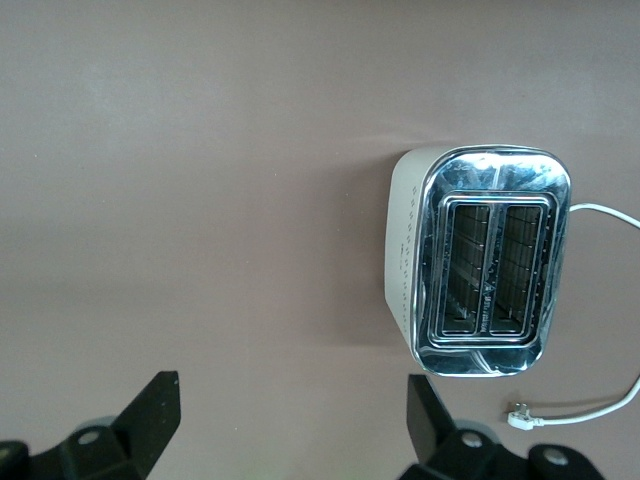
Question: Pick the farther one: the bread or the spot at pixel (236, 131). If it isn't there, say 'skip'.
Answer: skip

